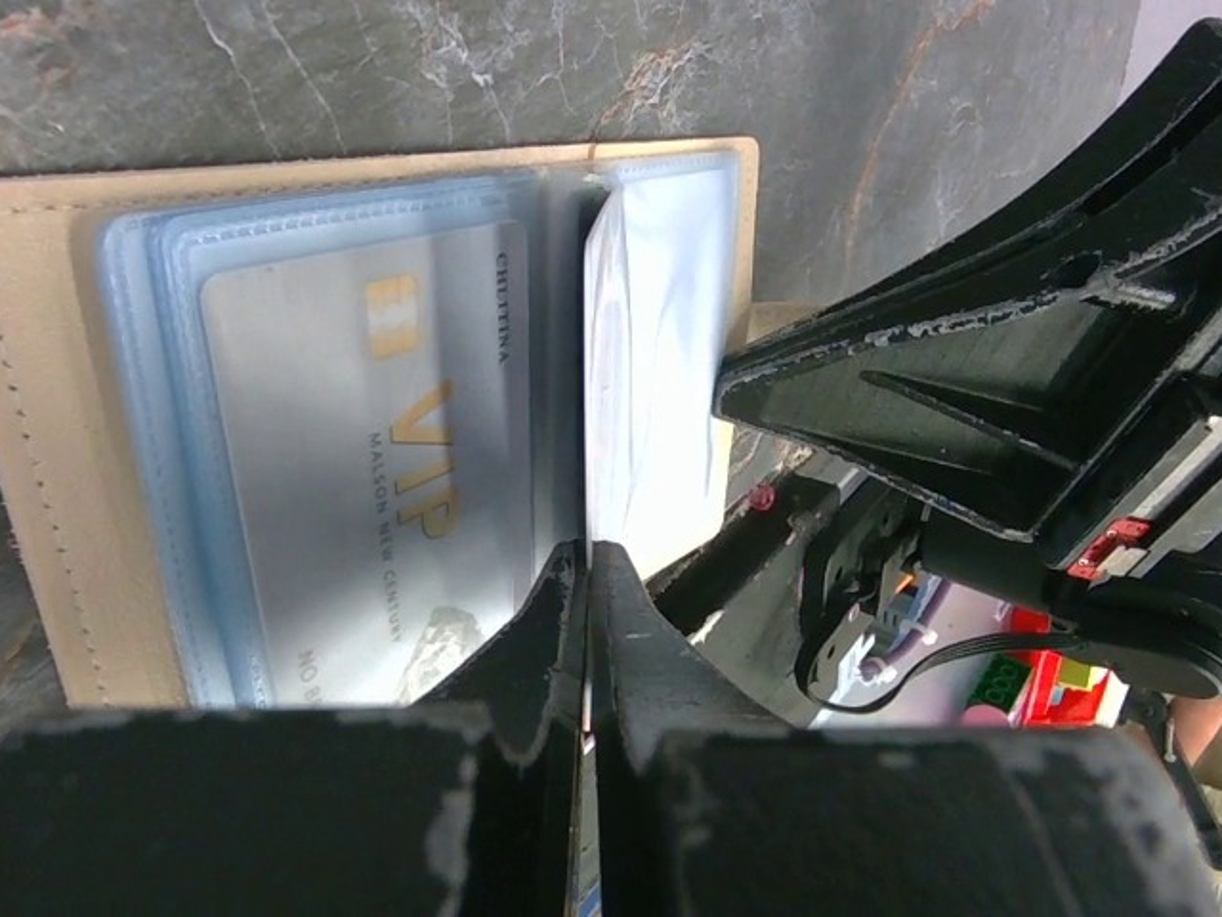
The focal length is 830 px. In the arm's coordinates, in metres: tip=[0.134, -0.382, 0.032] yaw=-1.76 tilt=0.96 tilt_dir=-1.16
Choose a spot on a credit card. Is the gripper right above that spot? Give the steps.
Credit card: pixel (365, 344)
Where the gripper would land: (492, 522)
Offset right in the image ~ -0.026 m
Offset up in the image ~ 0.042 m
Image right, in the arm's axes = (cos(yaw), sin(yaw)) = (cos(-1.76), sin(-1.76)) = (-0.188, -0.982)
Image up, in the arm's axes = (-sin(yaw), cos(yaw)) = (0.982, -0.188)
Move = offset right * image right + offset up * image up = -0.026 * (-0.188, -0.982) + 0.042 * (0.982, -0.188) = (0.046, 0.018) m
Target = tip + move = (0.134, -0.382) + (0.046, 0.018) = (0.180, -0.364) m
Distance to move = sqrt(0.046**2 + 0.018**2) = 0.049 m
Lined up (within 0.02 m)? 0.049 >= 0.02, so no
